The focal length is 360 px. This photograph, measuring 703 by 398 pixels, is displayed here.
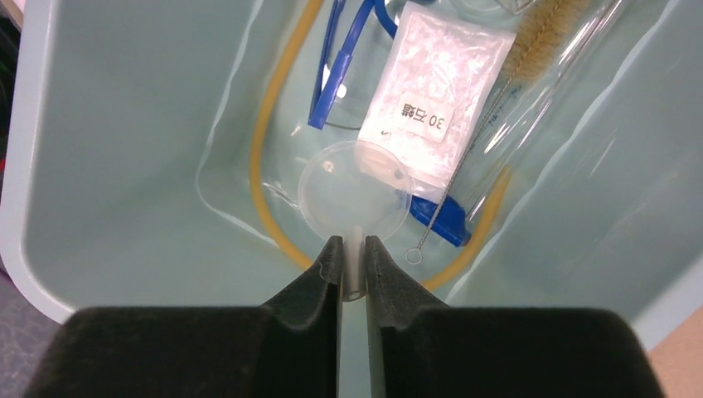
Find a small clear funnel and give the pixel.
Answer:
[355,195]

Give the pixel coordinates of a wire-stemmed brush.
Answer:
(539, 33)

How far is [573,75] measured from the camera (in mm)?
213

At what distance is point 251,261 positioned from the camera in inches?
8.70

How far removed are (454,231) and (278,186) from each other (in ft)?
0.415

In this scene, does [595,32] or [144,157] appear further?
[595,32]

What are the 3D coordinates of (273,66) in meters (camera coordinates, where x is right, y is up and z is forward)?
(-0.055, 0.089, 0.231)

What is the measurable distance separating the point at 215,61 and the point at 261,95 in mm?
50

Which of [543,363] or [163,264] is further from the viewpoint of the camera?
[163,264]

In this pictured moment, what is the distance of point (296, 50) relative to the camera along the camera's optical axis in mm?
231

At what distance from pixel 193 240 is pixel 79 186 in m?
0.071

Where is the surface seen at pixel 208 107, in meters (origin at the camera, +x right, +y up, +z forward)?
(-0.085, 0.055, 0.203)

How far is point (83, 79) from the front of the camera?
0.123 m

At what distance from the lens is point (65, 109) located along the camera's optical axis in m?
0.122

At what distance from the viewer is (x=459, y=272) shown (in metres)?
0.258

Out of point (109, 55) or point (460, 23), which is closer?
point (109, 55)

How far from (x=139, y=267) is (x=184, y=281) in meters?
0.022

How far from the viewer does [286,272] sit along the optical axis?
0.748 ft

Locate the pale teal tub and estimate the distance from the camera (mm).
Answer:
(108, 166), 154 mm

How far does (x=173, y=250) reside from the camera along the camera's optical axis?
19.4 cm

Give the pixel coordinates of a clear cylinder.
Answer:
(547, 92)
